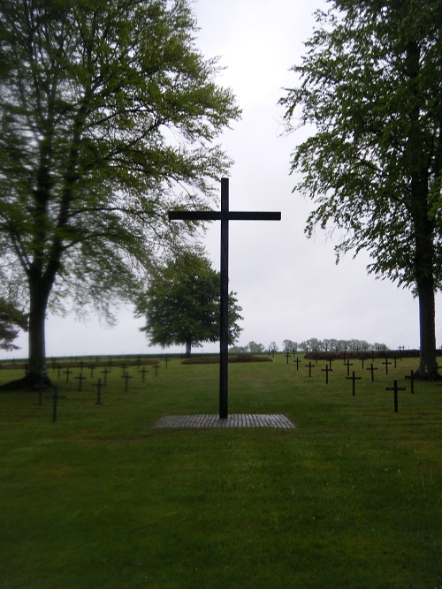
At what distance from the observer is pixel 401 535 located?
231 inches

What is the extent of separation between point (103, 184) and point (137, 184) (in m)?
7.92

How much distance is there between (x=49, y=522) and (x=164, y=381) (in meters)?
21.6

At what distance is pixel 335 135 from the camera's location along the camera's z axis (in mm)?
25156

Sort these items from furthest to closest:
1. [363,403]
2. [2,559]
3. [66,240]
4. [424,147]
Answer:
[424,147]
[363,403]
[66,240]
[2,559]

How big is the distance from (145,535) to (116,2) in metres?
23.8

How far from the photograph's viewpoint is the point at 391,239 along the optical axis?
23766 mm

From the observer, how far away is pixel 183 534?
5.86m

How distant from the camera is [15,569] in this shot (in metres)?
5.13

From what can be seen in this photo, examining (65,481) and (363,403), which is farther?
(363,403)

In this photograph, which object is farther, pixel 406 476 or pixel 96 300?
pixel 96 300

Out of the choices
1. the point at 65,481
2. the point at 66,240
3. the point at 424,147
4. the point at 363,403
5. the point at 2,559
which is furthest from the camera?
the point at 424,147

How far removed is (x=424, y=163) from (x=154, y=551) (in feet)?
70.8

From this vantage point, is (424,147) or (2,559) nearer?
(2,559)

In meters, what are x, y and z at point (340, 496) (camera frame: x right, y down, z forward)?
(1.59, 2.68, 7.20)

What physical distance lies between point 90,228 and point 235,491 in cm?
646

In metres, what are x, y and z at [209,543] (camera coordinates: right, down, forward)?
(-0.12, 2.56, 5.59)

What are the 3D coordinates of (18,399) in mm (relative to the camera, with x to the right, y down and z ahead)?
(-7517, 3898, 20141)

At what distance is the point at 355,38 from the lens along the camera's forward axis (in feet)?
82.3

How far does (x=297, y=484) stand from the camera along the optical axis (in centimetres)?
777

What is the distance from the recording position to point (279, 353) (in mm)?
57219

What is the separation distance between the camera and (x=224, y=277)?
47.5ft

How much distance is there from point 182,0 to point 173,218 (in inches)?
631
